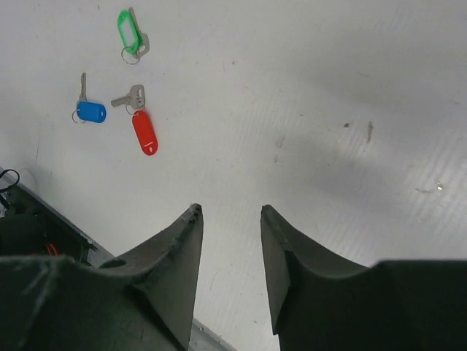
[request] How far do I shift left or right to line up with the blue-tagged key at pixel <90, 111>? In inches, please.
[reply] 6.8 in to the left or so.
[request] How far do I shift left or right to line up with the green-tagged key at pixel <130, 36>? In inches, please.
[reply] 4.3 in to the left or so.
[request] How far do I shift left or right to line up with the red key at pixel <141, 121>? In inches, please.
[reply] 3.8 in to the left or so.
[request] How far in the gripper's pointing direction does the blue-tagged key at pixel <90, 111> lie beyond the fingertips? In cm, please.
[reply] I'd say 19.3 cm.
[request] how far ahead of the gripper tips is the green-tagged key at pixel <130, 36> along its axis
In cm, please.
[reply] The green-tagged key at pixel <130, 36>: 22.5 cm.
